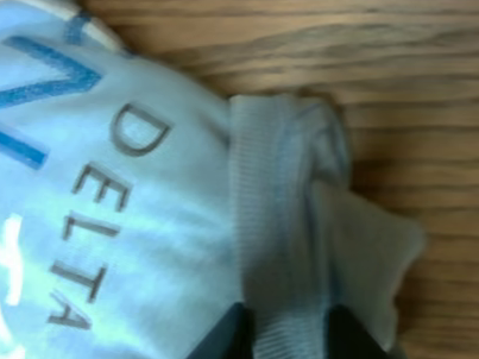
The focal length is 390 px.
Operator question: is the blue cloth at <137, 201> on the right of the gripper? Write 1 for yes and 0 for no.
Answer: 0
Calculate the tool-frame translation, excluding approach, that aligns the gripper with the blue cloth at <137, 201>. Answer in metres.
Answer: left by 0.040 / up by 0.023
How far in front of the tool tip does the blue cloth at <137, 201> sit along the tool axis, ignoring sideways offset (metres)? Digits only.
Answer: 0.020
